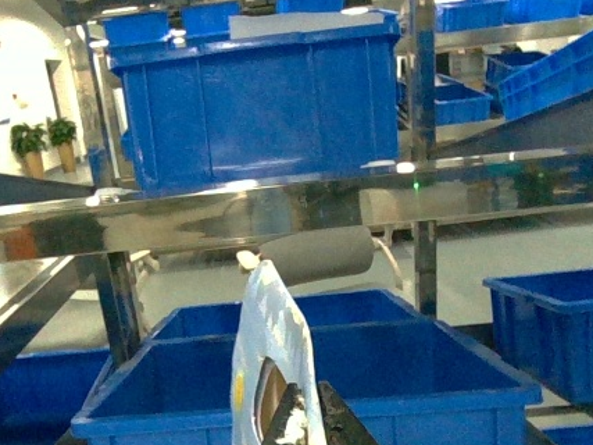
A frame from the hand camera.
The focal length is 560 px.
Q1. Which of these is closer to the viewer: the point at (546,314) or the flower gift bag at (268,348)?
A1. flower gift bag at (268,348)

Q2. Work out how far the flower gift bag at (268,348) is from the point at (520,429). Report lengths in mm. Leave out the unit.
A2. 513

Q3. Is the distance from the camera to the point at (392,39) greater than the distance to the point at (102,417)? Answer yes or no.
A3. yes

